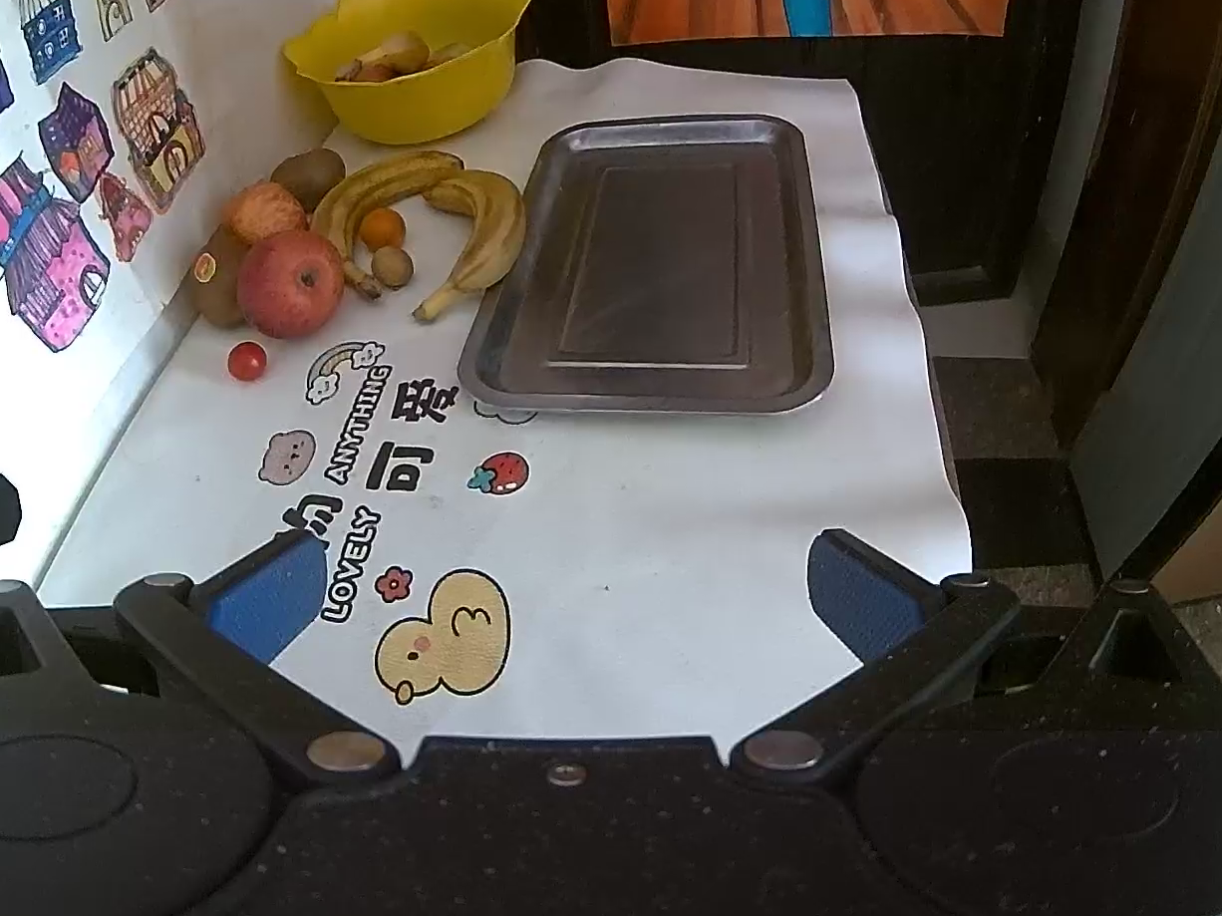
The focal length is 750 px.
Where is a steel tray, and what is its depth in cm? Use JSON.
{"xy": [666, 284], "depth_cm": 46.7}
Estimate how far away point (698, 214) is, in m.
0.511
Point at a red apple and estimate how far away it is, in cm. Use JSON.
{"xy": [289, 284], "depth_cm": 43.9}
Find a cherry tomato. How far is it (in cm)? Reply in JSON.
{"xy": [245, 360], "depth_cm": 44.6}
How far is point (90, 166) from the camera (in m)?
0.390
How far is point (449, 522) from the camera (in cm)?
36.4
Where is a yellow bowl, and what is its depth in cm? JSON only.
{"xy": [460, 5], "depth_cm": 66.1}
